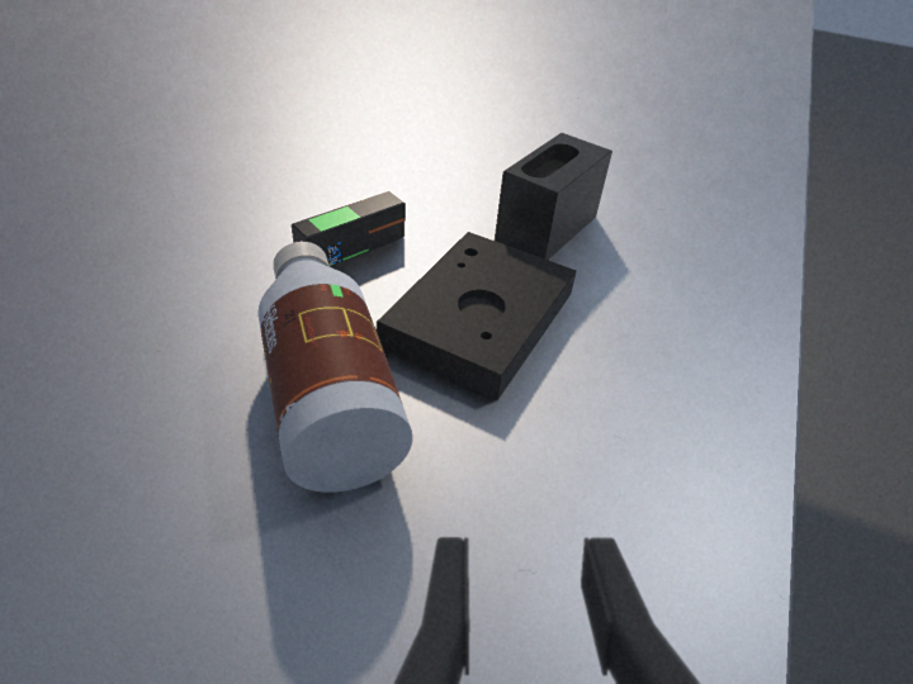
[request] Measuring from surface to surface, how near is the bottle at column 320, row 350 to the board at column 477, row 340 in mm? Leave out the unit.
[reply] 6
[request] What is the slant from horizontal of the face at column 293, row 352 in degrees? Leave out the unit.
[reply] 33
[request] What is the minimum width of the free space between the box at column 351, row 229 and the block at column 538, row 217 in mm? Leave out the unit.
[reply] 61
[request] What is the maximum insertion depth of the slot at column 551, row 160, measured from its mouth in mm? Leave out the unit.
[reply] 11
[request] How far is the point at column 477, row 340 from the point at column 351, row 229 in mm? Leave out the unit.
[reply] 121
